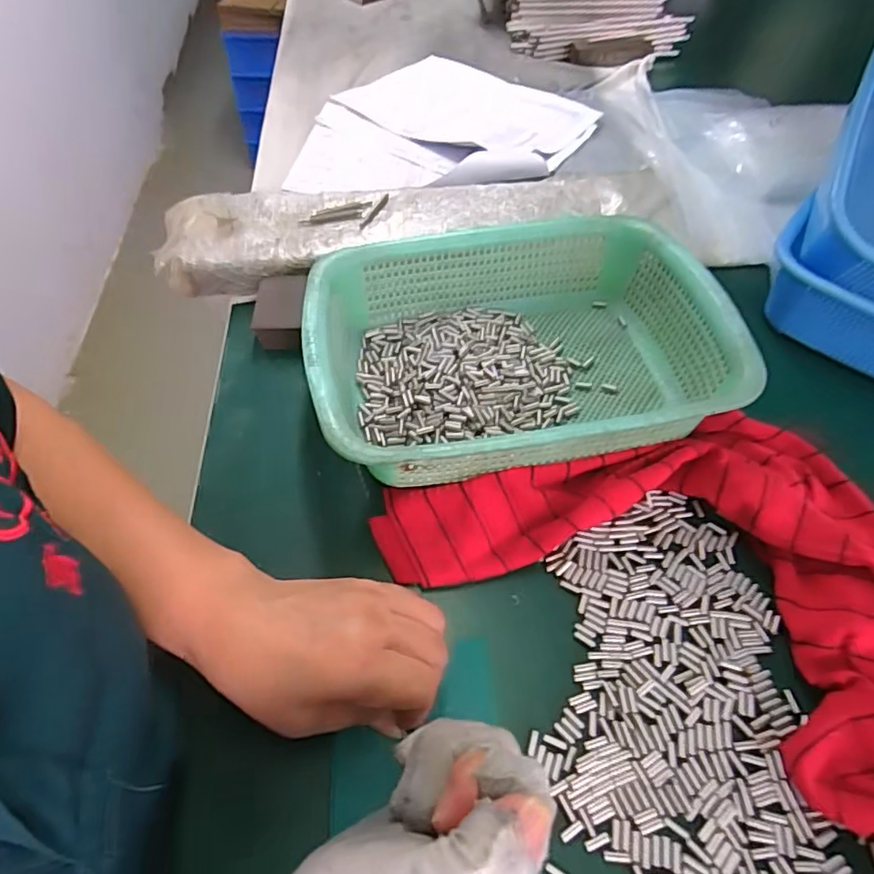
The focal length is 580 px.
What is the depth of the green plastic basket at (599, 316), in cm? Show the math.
Edges: (307, 383), (740, 313)
Physical size ≈ 33.3 cm
Size in the image = √((740 − 307)² + (383 − 313)²) = 439 px
Distance = focal length × physical size / size in the image = 580 × 33.3 / 439 = 44.0 cm
